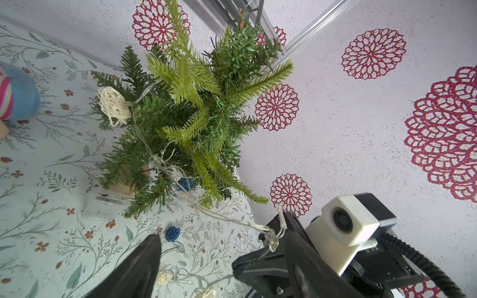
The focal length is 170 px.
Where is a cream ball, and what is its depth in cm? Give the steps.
Location: (113, 106)
Edge pixels: (103, 112), (124, 98)
Size in the image = √((124 − 103)² + (112 − 98)²) = 25 px
Physical size ≈ 2.6 cm
Depth = focal length × physical size / size in the image = 170 × 2.6 / 25 = 17.7 cm
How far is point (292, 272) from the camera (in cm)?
8.7
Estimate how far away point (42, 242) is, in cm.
25.1
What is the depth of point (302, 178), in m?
0.701
